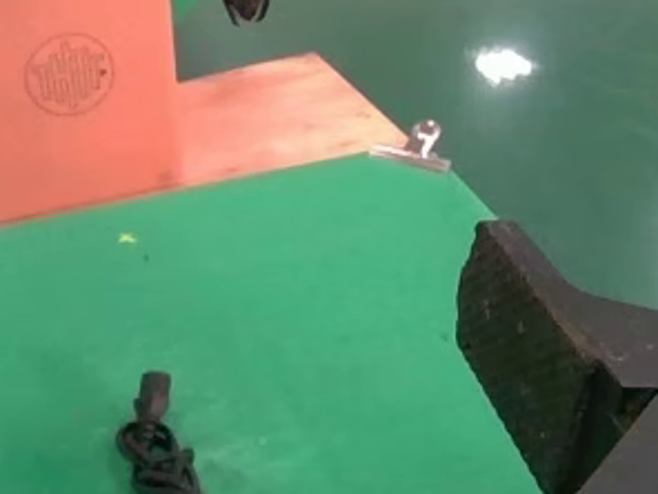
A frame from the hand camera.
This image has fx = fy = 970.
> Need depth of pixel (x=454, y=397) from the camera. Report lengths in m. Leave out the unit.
0.696
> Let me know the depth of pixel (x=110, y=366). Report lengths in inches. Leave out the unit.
26.8
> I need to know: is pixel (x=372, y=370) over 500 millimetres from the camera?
yep
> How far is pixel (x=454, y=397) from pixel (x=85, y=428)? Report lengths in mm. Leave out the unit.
249
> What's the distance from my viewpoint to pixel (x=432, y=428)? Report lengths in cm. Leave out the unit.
66.9
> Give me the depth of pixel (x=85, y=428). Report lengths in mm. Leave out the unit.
632
